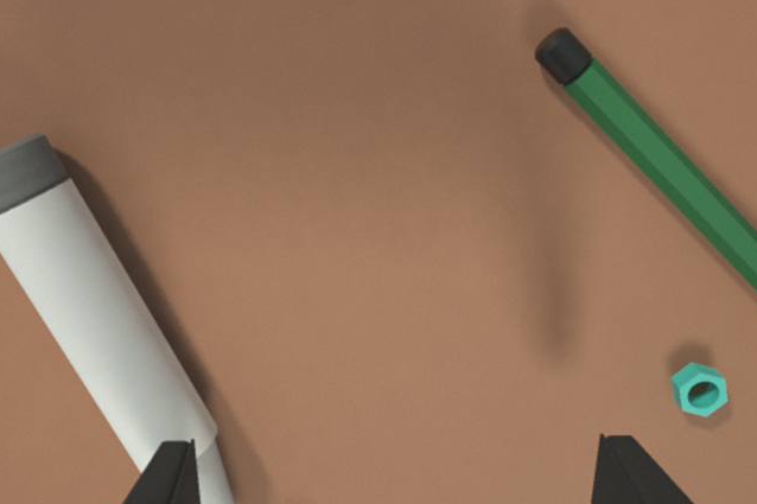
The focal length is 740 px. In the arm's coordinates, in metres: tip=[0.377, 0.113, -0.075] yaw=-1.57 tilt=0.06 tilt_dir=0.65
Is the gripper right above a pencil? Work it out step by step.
Pencil: at (657, 157)
Going straight down, the gripper lands at: (393, 412)
Offset right in the picture ≈ 0.050 m
Offset up in the picture ≈ 0.061 m
Picture right, in the arm's axes = (cos(yaw), sin(yaw)) = (cos(-1.57), sin(-1.57)) = (0.001, -1.000)
Picture up, in the arm's axes = (-sin(yaw), cos(yaw)) = (1.000, 0.001)
Move = offset right × picture right + offset up × picture up = 0.050 × (0.001, -1.000) + 0.061 × (1.000, 0.001) = (0.061, -0.050) m
Target = tip + move = (0.377, 0.113) + (0.061, -0.050) = (0.438, 0.063) m
Length of the move = √(0.061² + (-0.050)²) = 0.079 m
Lined up (within 0.02 m)? 0.079 ≥ 0.02, so no
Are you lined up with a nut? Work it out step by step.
Nut: at (704, 400)
Going straight down, the gripper lands at: (393, 412)
Offset right in the picture ≈ 0.069 m
Offset up in the picture ≈ 0.005 m
Picture right, in the arm's axes = (cos(yaw), sin(yaw)) = (cos(-1.57), sin(-1.57)) = (0.001, -1.000)
Picture up, in the arm's axes = (-sin(yaw), cos(yaw)) = (1.000, 0.001)
Move = offset right × picture right + offset up × picture up = 0.069 × (0.001, -1.000) + 0.005 × (1.000, 0.001) = (0.005, -0.069) m
Target = tip + move = (0.377, 0.113) + (0.005, -0.069) = (0.382, 0.044) m
Length of the move = √(0.005² + (-0.069)²) = 0.069 m
Lined up (within 0.02 m)? 0.069 ≥ 0.02, so no
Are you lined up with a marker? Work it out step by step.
Marker: at (96, 314)
Going straight down, the gripper lands at: (393, 412)
Offset right in the picture ≈ -0.058 m
Offset up in the picture ≈ 0.032 m
Picture right, in the arm's axes = (cos(yaw), sin(yaw)) = (cos(-1.57), sin(-1.57)) = (0.001, -1.000)
Picture up, in the arm's axes = (-sin(yaw), cos(yaw)) = (1.000, 0.001)
Move = offset right × picture right + offset up × picture up = -0.058 × (0.001, -1.000) + 0.032 × (1.000, 0.001) = (0.032, 0.058) m
Target = tip + move = (0.377, 0.113) + (0.032, 0.058) = (0.409, 0.171) m
Length of the move = √(0.032² + 0.058²) = 0.066 m
Lined up (within 0.02 m)? 0.066 ≥ 0.02, so no
